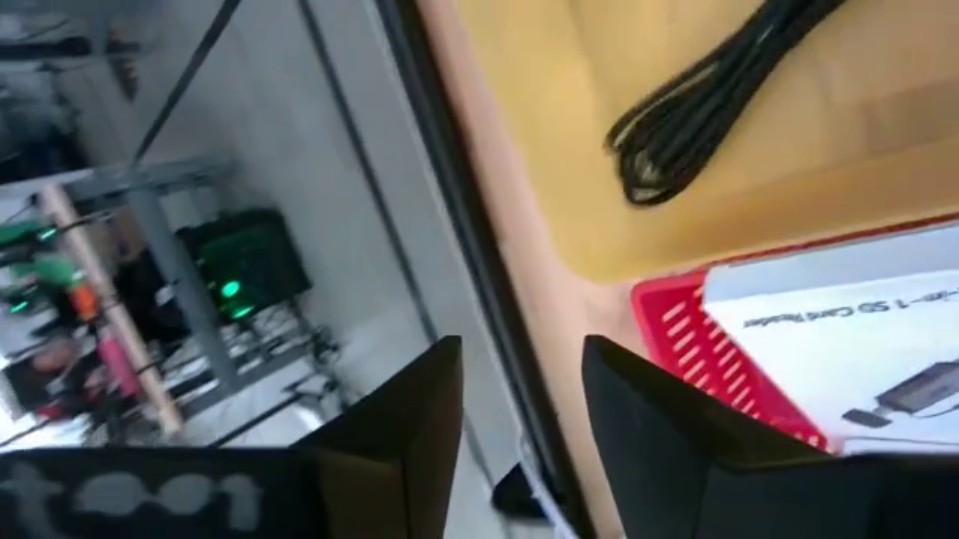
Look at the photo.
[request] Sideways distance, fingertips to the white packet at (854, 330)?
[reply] 0.099m right
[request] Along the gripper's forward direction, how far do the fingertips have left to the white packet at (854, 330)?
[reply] 0.031m
